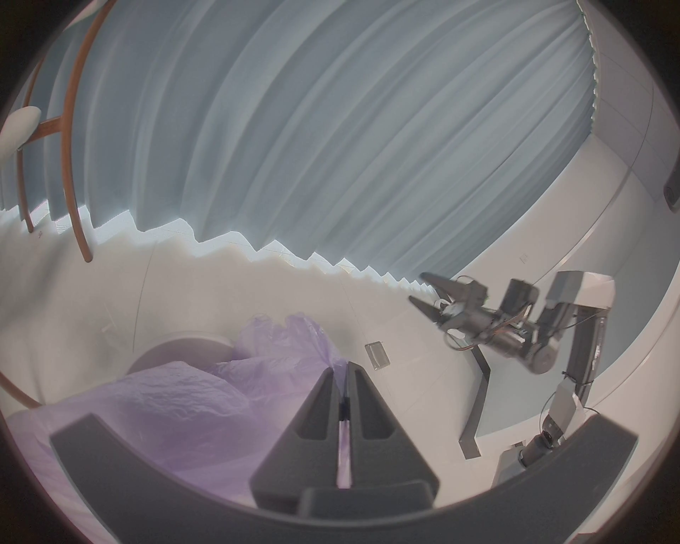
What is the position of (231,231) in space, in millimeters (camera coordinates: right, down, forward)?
(-442, -165, 670)

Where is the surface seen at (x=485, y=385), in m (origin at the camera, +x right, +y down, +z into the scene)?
(1.242, 0.961, 1.148)

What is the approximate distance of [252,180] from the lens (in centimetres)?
51.6

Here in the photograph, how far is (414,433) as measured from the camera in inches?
22.10

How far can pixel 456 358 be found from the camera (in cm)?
120.7

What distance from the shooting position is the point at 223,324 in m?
0.449

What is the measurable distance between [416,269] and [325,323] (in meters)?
0.891

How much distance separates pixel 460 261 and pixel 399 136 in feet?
4.657

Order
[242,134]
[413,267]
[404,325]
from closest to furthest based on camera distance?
[242,134] < [404,325] < [413,267]

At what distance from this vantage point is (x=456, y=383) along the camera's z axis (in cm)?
98.9

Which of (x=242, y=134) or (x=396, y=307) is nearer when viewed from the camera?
(x=242, y=134)

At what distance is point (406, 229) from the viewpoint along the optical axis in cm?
89.6

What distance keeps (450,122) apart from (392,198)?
0.380m

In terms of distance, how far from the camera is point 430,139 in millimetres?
550

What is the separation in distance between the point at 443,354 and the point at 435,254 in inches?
28.13

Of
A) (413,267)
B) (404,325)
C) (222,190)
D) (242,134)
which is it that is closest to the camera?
(242,134)

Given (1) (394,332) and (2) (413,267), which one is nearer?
(1) (394,332)

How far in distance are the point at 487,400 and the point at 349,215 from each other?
1.514m

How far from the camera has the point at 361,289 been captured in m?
1.004

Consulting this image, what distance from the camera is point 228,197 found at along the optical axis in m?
0.481

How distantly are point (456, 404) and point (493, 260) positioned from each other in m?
1.431

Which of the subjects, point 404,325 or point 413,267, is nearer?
point 404,325

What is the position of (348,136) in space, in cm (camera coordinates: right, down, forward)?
(2.6, -43.3, 50.5)
